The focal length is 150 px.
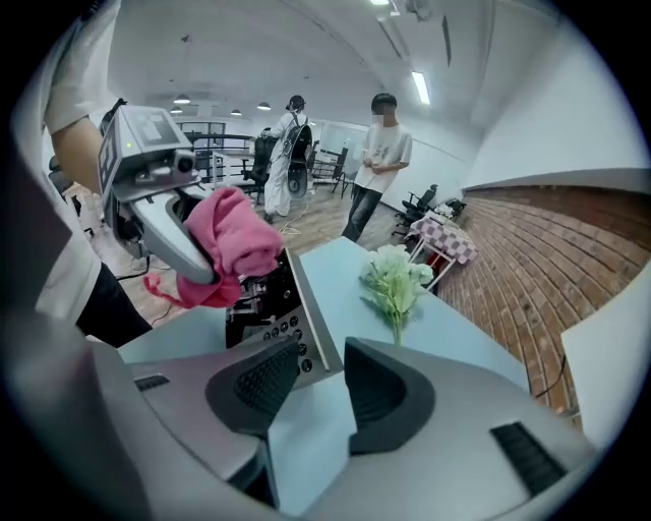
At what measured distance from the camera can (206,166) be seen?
2.52 m

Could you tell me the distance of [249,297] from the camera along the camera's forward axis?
0.587ft

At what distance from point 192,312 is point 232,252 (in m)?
0.20

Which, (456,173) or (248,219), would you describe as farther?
(456,173)

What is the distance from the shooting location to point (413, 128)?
2801mm

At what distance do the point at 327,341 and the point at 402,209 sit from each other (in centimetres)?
446.1

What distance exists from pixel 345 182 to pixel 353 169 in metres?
0.72

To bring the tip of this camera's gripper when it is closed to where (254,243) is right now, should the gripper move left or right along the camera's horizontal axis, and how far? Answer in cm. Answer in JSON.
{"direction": "left", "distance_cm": 4.3}

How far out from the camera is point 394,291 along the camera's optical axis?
0.27 m

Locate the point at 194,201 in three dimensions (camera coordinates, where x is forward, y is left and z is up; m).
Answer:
(0.133, 0.143, 0.062)

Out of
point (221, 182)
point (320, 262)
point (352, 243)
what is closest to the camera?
point (320, 262)

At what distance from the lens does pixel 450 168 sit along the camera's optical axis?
2673mm

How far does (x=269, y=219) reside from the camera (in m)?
1.99

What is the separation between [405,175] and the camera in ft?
11.20

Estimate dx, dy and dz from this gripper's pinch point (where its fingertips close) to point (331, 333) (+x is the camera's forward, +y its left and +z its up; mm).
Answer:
(126, -18, -68)

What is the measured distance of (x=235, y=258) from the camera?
0.10 m

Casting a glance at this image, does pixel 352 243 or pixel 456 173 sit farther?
pixel 456 173

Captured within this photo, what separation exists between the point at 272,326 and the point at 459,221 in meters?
3.02

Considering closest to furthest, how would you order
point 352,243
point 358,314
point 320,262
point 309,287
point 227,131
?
1. point 309,287
2. point 358,314
3. point 320,262
4. point 352,243
5. point 227,131

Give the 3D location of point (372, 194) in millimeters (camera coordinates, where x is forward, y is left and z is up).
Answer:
(1365, -461, 611)

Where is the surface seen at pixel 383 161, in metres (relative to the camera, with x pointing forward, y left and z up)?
(1.172, -0.526, 0.863)

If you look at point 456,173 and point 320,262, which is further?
point 456,173

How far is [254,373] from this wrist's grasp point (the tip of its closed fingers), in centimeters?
5.5

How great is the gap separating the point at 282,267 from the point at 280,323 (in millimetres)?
67

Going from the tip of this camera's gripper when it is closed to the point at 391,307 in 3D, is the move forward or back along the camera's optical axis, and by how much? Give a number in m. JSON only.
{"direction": "forward", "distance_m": 0.148}

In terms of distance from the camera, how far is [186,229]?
10.4cm

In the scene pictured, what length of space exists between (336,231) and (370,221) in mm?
1039
